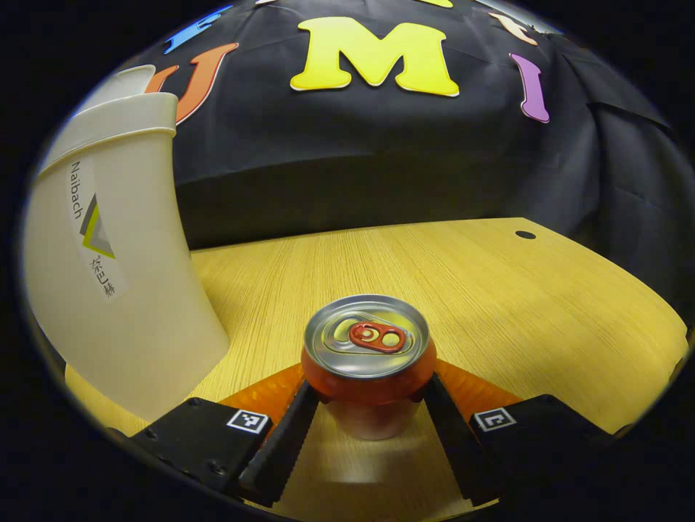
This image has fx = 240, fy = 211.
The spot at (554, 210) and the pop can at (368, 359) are 0.79 m apart.
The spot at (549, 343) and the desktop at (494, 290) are 0.12 m apart.
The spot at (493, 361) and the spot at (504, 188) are 0.53 m apart.
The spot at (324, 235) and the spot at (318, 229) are 0.02 m apart.
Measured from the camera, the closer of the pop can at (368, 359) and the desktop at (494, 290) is the pop can.
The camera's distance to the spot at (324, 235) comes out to 0.52 m.
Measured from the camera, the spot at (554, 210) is 0.49 m away.
